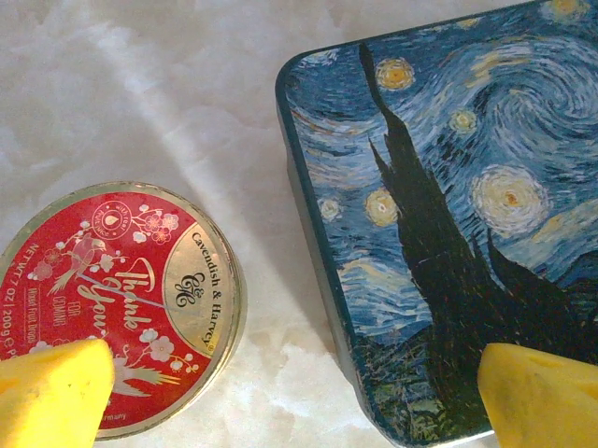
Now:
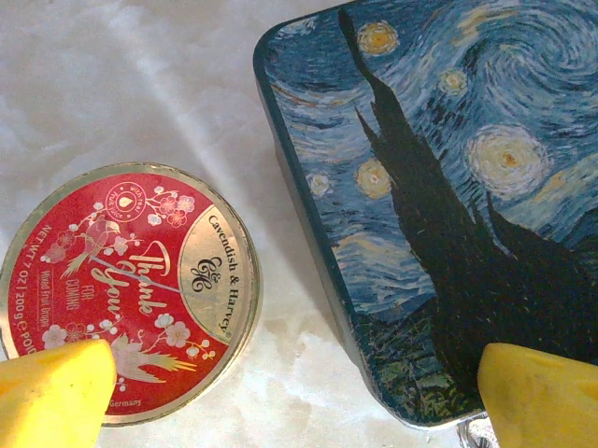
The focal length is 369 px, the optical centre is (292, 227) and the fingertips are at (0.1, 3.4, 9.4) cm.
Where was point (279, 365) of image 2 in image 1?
[263, 376]
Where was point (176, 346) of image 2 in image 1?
[160, 360]
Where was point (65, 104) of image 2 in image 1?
[54, 122]
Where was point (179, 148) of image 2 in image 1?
[165, 166]
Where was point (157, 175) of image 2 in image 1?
[142, 194]
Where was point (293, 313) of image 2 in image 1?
[277, 325]
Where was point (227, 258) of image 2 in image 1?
[210, 273]
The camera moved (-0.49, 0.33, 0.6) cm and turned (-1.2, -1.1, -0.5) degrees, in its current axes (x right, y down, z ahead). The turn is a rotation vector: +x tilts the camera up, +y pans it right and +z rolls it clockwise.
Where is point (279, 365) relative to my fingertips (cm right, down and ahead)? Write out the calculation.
Match in image 1: (263, 376)
Lens distortion: small
Corrected for the turn = (263, 376) rotated by (1.2, 1.1, 0.5) degrees = (269, 367)
Disparity in x = 269 − 279 = -10 px
Pixels from centre = 269 − 292 = -23 px
Depth = (focal length × move right − pixels from centre × move ahead) ÷ disparity = (369 × (-0.49) − (-23) × 0.6) ÷ (-10) = (-180.81 − (-13.8)) ÷ (-10) = -167.01 ÷ (-10) = 16.7 cm
Right of the camera = (x − centre x) × depth ÷ focal length = (279 − 292) × 16.7 ÷ 369 = -0.6 cm
Down from the camera = (y − centre y) × depth ÷ focal length = (365 − 227) × 16.7 ÷ 369 = 6.2 cm
From the fingertips = (right, down, depth) − fingertips = (-0.6, 6.2, 16.7) − (0.1, 3.4, 9.4) = (-0.7, 2.8, 7.3) cm
Would closing now pinch that exact spot? no
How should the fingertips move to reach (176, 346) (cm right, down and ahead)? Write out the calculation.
Match in image 1: (160, 360)
Lens distortion: small
Corrected for the turn = (160, 360) rotated by (1.2, 1.1, 0.5) degrees = (168, 349)
Disparity in x = 168 − 176 = -8 px, too small to triangulate
Depth by eye ≈ 13.3 cm
Right of the camera = (x − centre x) × depth ÷ focal length = (176 − 292) × 13.3 ÷ 369 = -4.2 cm
Down from the camera = (y − centre y) × depth ÷ focal length = (346 − 227) × 13.3 ÷ 369 = 4.3 cm
From the fingertips = (right, down, depth) − fingertips = (-4.2, 4.3, 13.3) − (0.1, 3.4, 9.4) = (-4.3, 0.9, 3.9) cm
Would closing now pinch that exact spot? no
